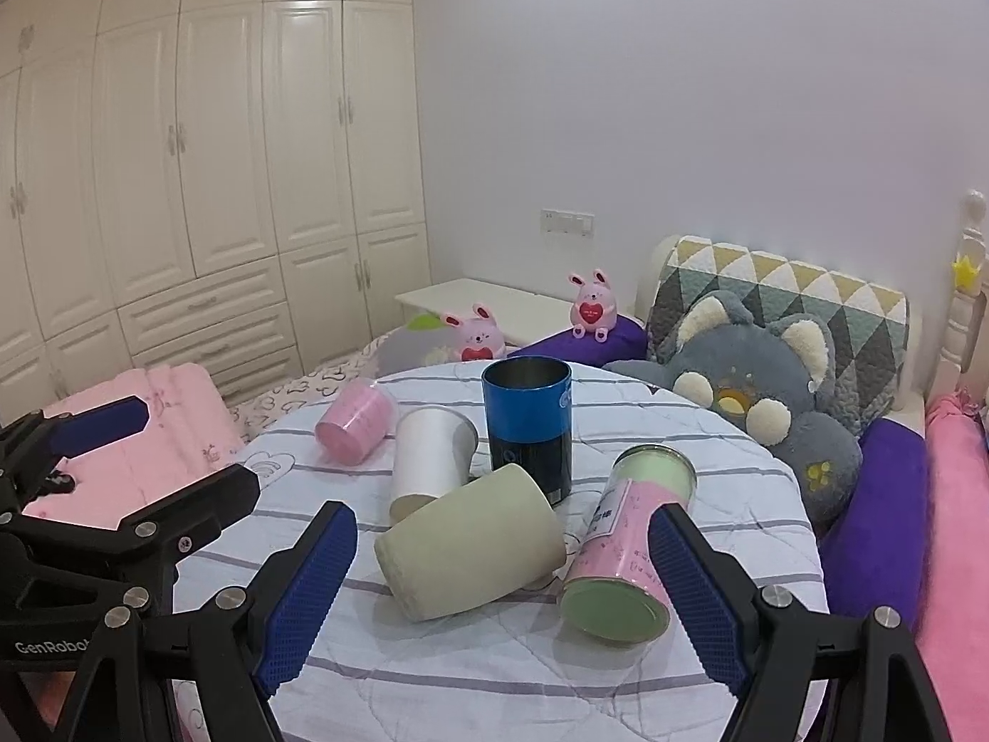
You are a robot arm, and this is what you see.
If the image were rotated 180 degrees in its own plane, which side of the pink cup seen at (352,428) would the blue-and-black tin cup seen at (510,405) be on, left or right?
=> left
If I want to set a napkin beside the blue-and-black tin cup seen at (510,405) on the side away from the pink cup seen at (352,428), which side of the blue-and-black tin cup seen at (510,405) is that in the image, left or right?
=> right
